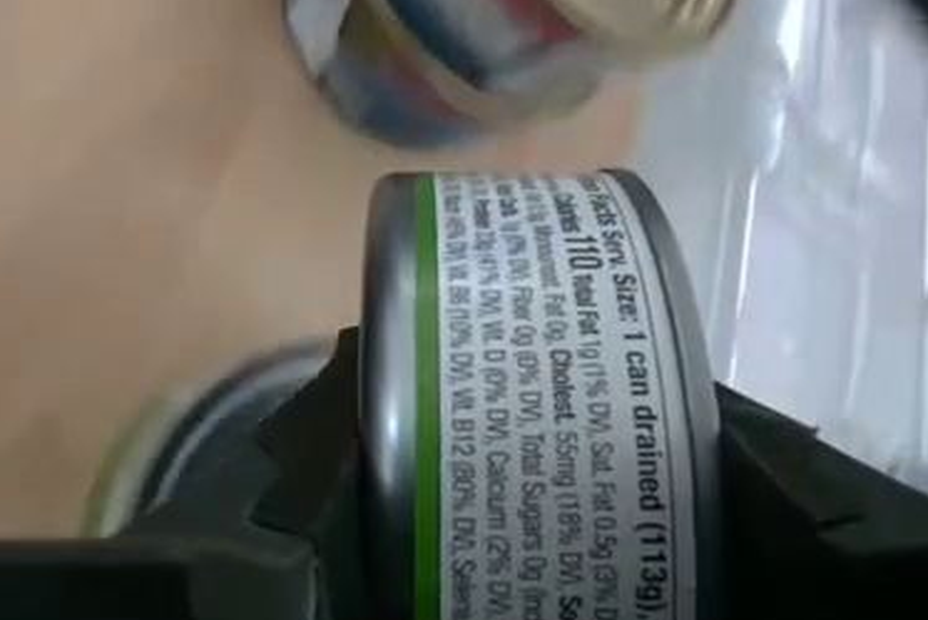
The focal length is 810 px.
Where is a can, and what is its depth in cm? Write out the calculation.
Location: (536, 417)
Edges: (362, 426), (715, 422)
Span in pixels = √((715 − 362)² + (426 − 422)²) = 353 px
Actual span ≈ 3.3 cm
Distance from the camera = focal length × actual span ÷ span in pixels = 810 × 3.3 ÷ 353 = 7.6 cm
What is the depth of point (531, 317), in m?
0.08
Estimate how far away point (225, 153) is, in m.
0.20
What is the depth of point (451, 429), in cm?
7.4
